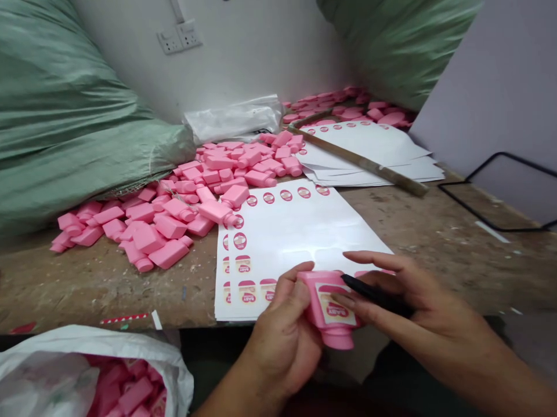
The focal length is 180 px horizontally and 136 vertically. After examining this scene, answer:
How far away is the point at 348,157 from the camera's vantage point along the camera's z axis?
0.543 meters

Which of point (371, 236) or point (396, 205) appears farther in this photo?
point (396, 205)

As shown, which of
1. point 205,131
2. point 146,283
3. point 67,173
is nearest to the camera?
point 146,283

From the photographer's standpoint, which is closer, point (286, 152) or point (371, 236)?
point (371, 236)

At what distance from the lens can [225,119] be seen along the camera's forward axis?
25.92 inches

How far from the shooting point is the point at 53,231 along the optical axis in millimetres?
391

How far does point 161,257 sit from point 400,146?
658 millimetres

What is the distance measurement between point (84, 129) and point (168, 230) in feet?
1.686

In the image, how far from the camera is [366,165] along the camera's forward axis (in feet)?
1.678

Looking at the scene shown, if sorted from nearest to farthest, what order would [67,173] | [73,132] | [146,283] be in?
[146,283], [67,173], [73,132]

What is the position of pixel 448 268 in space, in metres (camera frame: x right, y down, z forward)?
(0.230, 0.114, 0.334)

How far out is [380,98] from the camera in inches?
27.10

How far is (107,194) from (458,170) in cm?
80.6

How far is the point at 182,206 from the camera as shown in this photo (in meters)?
0.359

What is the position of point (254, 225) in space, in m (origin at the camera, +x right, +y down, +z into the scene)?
(-0.052, 0.045, 0.366)

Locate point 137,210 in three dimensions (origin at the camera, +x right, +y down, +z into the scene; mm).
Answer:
(-375, 9, 404)

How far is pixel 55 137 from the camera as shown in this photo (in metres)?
0.355

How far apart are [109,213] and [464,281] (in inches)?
26.83

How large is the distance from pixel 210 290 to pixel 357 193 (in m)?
0.403

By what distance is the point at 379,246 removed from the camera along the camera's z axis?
334 mm

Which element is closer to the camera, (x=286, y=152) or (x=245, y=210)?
(x=245, y=210)

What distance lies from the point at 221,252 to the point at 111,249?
293 millimetres

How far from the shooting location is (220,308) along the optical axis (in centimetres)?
24.7
